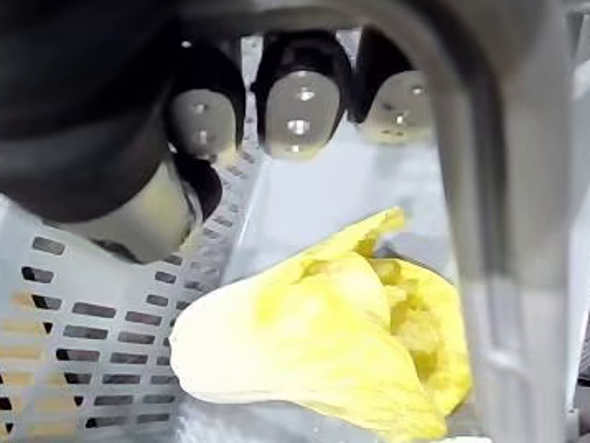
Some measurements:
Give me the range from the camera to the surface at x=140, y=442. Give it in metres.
0.349 metres
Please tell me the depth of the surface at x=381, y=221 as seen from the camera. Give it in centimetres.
33.1 centimetres
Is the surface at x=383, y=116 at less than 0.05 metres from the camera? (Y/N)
N
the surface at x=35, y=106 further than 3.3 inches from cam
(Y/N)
N
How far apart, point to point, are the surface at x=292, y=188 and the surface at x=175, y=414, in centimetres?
19.0 centimetres
